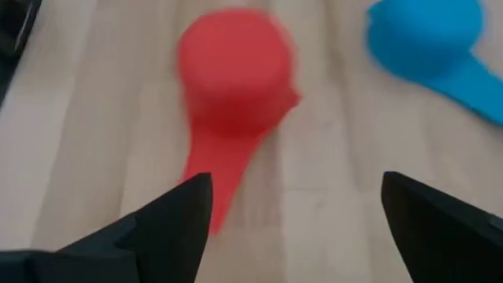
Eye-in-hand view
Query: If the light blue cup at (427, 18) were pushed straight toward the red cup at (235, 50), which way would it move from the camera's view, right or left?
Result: left
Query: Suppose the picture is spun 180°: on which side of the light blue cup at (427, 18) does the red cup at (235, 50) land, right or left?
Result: right
